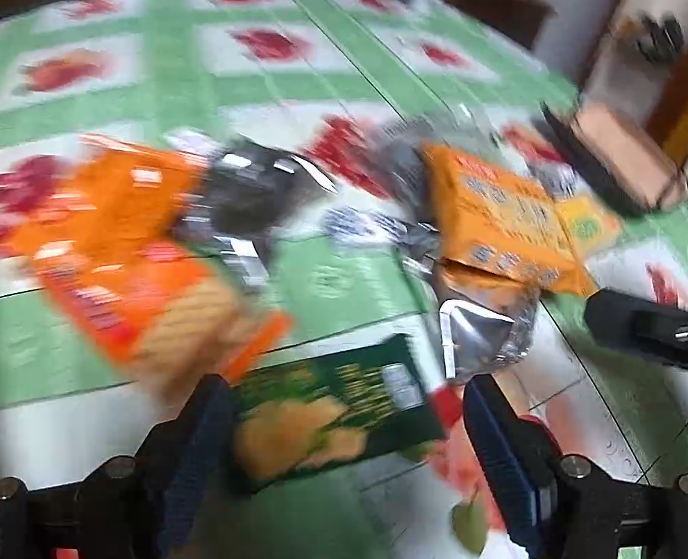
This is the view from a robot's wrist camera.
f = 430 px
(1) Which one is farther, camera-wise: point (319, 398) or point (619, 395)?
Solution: point (619, 395)
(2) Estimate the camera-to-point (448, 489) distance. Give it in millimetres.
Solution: 155 millimeters
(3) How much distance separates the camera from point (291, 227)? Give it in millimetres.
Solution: 226 millimeters
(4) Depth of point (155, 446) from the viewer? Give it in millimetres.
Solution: 79 millimeters
